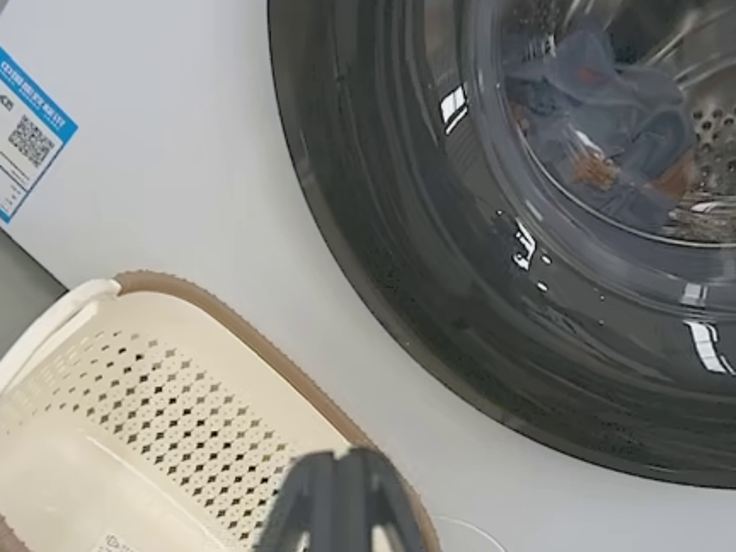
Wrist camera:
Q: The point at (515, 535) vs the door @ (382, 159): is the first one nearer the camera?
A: No
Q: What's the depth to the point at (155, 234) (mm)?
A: 545 mm
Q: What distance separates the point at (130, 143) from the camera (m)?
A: 0.52 m
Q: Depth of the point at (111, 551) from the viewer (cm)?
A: 52 cm
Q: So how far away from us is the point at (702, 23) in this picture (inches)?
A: 17 in
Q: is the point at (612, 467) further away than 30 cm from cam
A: Yes
